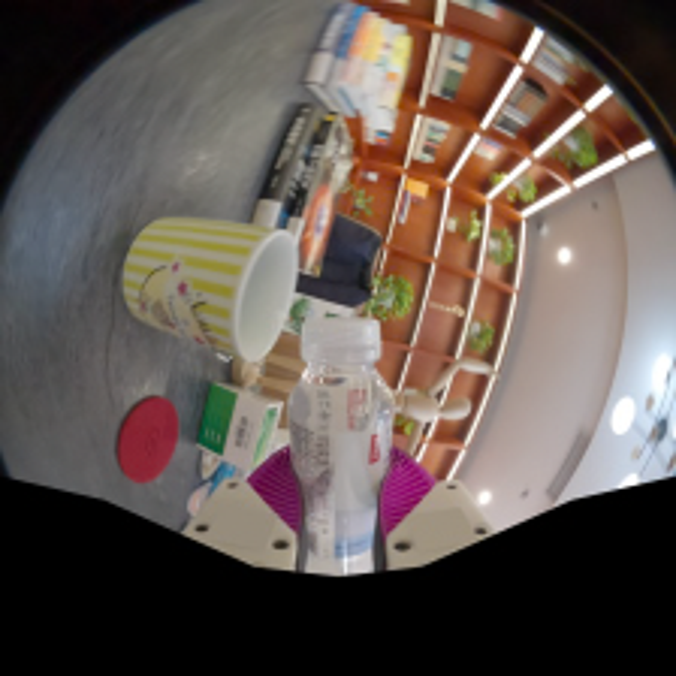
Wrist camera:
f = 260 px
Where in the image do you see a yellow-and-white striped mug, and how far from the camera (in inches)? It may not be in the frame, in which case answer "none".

column 212, row 282, 4.2 in

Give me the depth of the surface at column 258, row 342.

~6.2 in

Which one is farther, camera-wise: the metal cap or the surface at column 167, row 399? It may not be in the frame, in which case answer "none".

none

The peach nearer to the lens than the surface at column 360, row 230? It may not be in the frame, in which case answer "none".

none

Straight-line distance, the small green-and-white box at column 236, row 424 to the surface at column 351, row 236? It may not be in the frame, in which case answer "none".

~31.3 in

